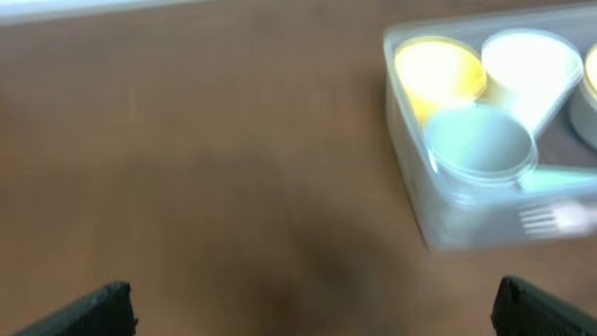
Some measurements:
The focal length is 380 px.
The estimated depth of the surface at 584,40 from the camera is 35 centimetres.
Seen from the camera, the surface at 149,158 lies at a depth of 41 centimetres.
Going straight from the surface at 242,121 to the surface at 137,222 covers 15 centimetres.
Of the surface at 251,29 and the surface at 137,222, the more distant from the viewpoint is the surface at 251,29.
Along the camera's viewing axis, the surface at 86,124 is 45 centimetres out.
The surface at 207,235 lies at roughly 34 centimetres from the camera.
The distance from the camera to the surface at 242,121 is 43 centimetres.
